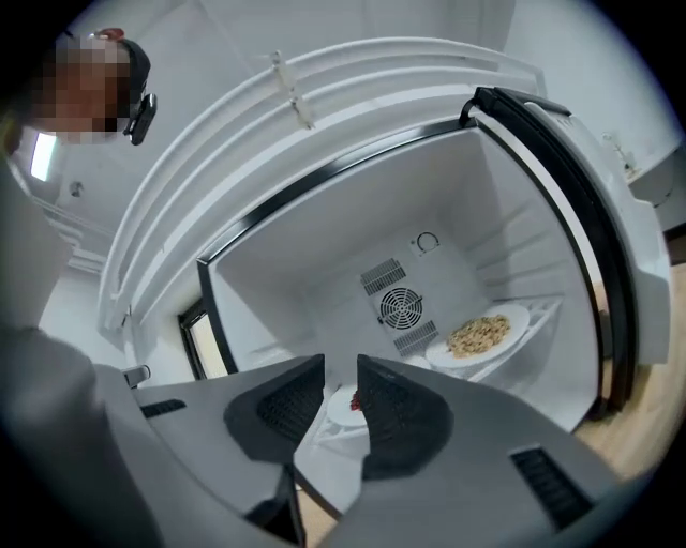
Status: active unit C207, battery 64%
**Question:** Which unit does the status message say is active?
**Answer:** C207

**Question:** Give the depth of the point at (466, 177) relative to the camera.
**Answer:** Roughly 0.178 m.

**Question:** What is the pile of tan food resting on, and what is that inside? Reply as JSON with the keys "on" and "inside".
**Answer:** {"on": "white plate", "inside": "open white appliance"}

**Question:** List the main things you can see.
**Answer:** Open fridge-like appliance, plates of food, gripper, person

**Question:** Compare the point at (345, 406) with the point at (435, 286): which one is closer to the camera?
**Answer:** The point at (345, 406), it seems.

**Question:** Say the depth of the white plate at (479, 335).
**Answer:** About 0.163 m.

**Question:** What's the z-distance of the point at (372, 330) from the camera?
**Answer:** About 0.311 m.

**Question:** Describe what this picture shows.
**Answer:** A gripper reaches toward an open white fridge-like appliance holding plates of food, with a person at the upper left.

